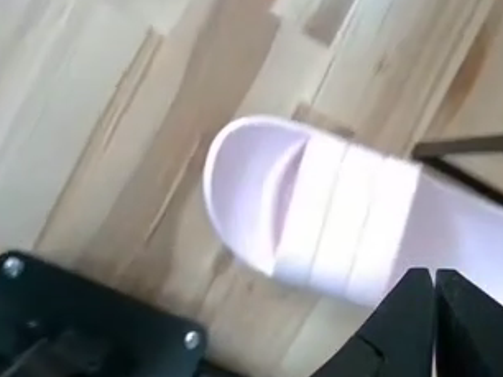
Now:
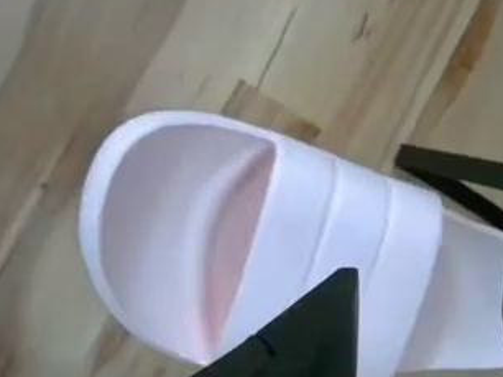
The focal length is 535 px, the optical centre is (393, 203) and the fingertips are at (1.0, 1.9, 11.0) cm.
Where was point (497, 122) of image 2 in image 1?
[498, 125]
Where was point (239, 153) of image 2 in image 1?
[292, 143]
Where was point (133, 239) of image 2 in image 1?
[233, 192]
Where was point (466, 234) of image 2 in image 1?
[470, 208]
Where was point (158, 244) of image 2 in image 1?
[247, 196]
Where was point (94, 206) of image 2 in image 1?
[212, 170]
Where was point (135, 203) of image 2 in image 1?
[234, 170]
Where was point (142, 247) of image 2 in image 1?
[238, 197]
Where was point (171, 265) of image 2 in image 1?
[255, 210]
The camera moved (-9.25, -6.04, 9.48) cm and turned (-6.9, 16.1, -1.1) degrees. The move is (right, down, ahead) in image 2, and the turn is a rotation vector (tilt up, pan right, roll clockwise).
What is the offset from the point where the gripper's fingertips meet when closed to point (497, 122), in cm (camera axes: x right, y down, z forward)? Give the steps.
In image 1: (498, 125)
Lens distortion: small
Corrected for the turn = (498, 125) rotated by (6.9, -16.1, 1.1) degrees = (349, 60)
Disparity in x = 349 - 497 = -148 px
Pixels from centre = 349 - 393 = -44 px
Depth = (focal length * move right - pixels from centre * move ahead) / disparity = (535 * (-9.25) - (-44) * 9.48) / (-148) = (-4948.75 - (-417.12)) / (-148) = -4531.63 / (-148) = 30.6 cm
Right of the camera = (x - centre x) * depth / focal length = (497 - 393) * 30.6 / 535 = 5.9 cm
Down from the camera = (y - centre y) * depth / focal length = (122 - 203) * 30.6 / 535 = -4.6 cm
From the fingertips = (right, down, depth) - fingertips = (5.9, -4.6, 30.6) - (1.0, 1.9, 11.0) = (4.9, -6.5, 19.6) cm
Between the fingers? no
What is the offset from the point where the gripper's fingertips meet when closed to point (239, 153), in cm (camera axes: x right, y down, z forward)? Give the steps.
In image 1: (292, 143)
Lens distortion: small
Corrected for the turn = (292, 143) rotated by (6.9, -16.1, 1.1) degrees = (120, 63)
Disparity in x = 120 - 239 = -119 px
Pixels from centre = 120 - 393 = -273 px
Depth = (focal length * move right - pixels from centre * move ahead) / disparity = (535 * (-9.25) - (-273) * 9.48) / (-119) = (-4948.75 - (-2588.04)) / (-119) = -2360.71 / (-119) = 19.8 cm
Right of the camera = (x - centre x) * depth / focal length = (239 - 393) * 19.8 / 535 = -5.7 cm
Down from the camera = (y - centre y) * depth / focal length = (153 - 203) * 19.8 / 535 = -1.9 cm
From the fingertips = (right, down, depth) - fingertips = (-5.7, -1.9, 19.8) - (1.0, 1.9, 11.0) = (-6.7, -3.8, 8.8) cm
Between the fingers? no
